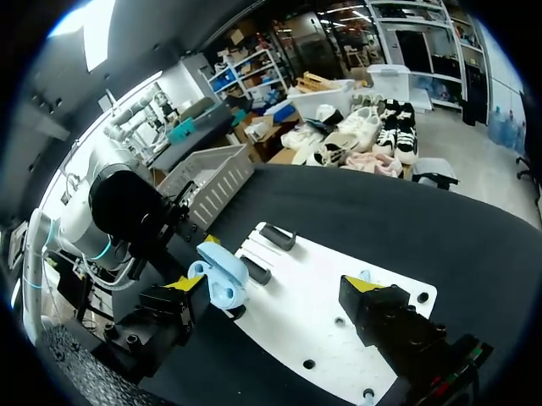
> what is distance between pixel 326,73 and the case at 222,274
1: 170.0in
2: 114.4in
1
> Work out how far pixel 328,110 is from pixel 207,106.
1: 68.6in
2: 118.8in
2
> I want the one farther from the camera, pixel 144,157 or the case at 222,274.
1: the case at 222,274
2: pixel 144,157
2
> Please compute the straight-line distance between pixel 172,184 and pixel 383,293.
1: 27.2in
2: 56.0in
1
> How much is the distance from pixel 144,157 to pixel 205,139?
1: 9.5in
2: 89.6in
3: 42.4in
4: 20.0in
2
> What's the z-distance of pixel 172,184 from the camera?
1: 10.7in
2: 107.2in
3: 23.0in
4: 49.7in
3
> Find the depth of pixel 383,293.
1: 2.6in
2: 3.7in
1
